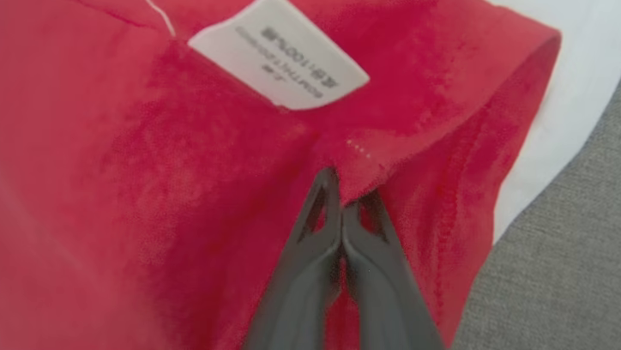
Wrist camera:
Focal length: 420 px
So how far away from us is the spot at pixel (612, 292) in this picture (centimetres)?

approx. 11 cm

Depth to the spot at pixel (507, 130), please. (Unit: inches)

approx. 4 in

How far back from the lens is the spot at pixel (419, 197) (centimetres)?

approx. 11 cm

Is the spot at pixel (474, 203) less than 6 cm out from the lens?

no

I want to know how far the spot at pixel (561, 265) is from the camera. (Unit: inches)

approx. 5 in

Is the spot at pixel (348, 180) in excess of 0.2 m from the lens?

no

